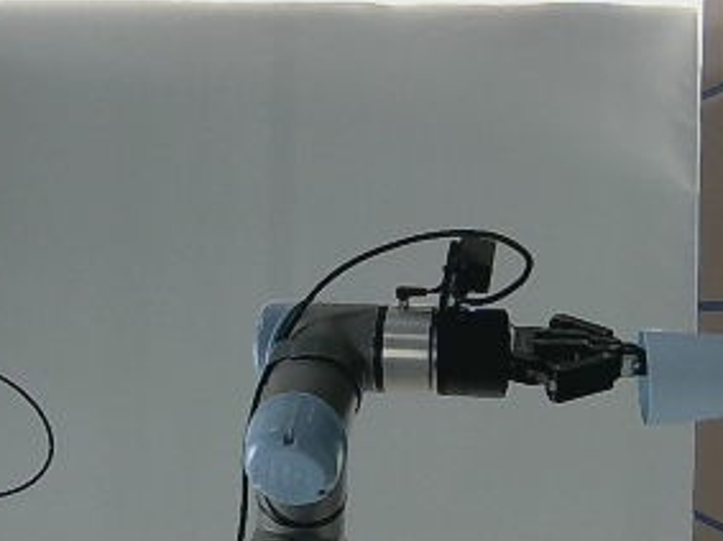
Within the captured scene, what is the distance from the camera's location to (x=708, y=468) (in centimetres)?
133.3

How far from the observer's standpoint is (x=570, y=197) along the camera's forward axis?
2.58 metres

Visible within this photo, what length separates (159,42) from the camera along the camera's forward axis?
2.57m

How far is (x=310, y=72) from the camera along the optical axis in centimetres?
257.9

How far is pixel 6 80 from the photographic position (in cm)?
257.3

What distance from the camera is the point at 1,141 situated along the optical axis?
8.440ft

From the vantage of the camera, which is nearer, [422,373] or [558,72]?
[422,373]

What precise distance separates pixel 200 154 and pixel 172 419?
58.4 cm

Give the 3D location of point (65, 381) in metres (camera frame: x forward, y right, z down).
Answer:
(2.562, -0.651, 0.244)

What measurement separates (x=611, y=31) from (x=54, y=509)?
5.231 feet

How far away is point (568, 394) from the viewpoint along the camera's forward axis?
0.94 meters

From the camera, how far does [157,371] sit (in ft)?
8.41

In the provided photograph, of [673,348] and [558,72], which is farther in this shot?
[558,72]

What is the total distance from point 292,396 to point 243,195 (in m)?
1.72

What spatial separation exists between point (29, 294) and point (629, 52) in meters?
1.41

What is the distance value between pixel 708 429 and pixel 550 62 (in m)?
1.40

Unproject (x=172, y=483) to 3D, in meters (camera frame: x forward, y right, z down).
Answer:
(2.558, -0.414, 0.467)

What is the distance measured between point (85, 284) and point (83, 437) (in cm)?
33.7

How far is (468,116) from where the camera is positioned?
2.58 meters

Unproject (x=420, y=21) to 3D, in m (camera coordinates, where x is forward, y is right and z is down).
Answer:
(2.582, 0.126, -0.539)
